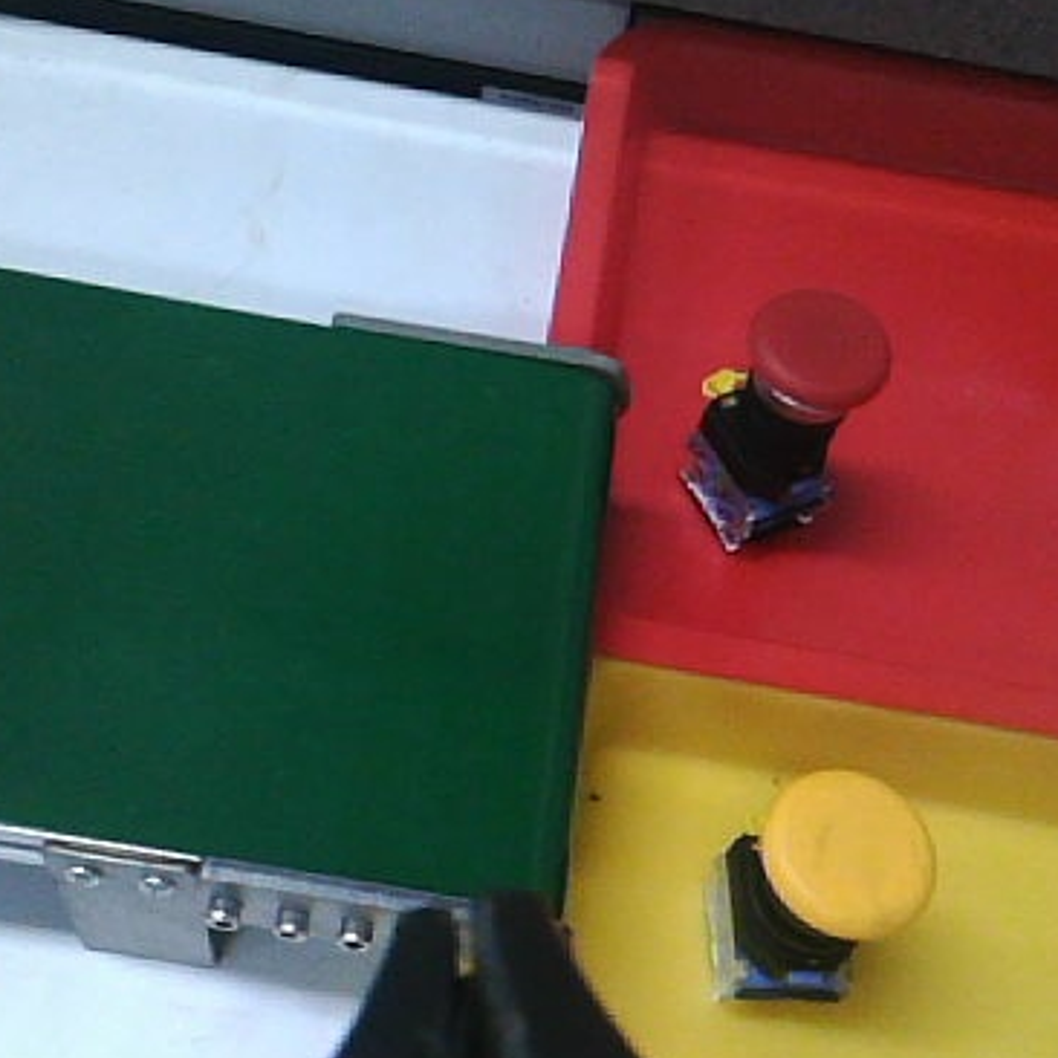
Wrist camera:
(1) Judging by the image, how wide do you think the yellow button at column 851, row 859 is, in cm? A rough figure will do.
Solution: 4 cm.
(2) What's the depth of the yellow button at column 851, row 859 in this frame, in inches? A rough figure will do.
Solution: 12 in.
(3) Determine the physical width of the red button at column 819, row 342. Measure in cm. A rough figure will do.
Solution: 4 cm.
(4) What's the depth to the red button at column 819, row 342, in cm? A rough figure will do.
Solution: 37 cm.
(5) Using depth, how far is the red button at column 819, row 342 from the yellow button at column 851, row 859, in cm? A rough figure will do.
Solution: 14 cm.
